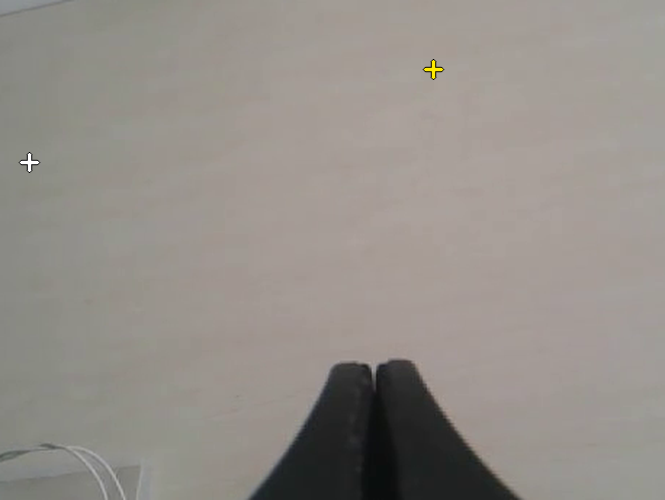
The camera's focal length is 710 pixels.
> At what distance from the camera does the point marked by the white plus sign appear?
around 53.6 centimeters
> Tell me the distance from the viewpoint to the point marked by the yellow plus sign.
around 49.8 centimeters
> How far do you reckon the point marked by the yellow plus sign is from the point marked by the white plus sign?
around 30.2 centimeters
